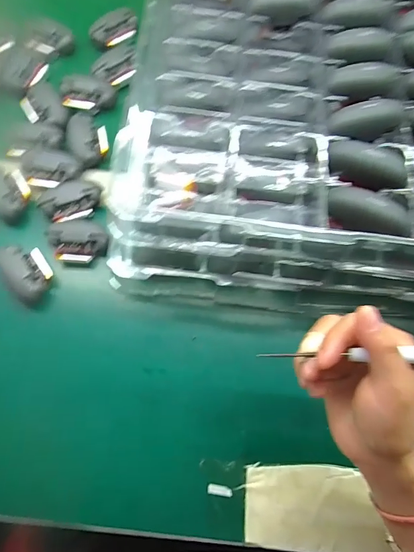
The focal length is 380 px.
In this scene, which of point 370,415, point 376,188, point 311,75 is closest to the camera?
point 370,415

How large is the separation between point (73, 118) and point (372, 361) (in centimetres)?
38.7

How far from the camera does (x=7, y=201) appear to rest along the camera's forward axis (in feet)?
1.24

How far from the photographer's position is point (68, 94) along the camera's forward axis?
1.434ft

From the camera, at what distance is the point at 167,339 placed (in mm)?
367

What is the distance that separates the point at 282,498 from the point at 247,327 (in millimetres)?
150

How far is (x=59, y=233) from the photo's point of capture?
363 millimetres

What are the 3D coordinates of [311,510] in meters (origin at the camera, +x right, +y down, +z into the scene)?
(0.089, 0.200, 0.316)

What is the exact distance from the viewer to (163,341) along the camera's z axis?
14.44 inches

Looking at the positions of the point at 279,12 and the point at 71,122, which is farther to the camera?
the point at 71,122

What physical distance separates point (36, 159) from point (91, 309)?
0.17 meters

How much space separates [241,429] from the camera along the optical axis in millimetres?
342

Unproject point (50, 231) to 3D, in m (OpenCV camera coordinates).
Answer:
(-0.153, -0.043, 0.365)

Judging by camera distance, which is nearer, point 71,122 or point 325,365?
point 325,365

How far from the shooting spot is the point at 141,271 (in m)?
0.35

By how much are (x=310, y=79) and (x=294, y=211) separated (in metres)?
0.13

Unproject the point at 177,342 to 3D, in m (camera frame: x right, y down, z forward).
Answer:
(-0.029, 0.065, 0.365)

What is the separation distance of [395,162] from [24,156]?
0.35m

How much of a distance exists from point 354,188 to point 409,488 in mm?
212

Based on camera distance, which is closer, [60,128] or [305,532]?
[305,532]

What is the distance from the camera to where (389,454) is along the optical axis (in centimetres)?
23.4

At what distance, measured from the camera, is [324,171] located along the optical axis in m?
0.30

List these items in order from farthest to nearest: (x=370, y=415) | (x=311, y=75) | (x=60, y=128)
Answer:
(x=60, y=128), (x=311, y=75), (x=370, y=415)
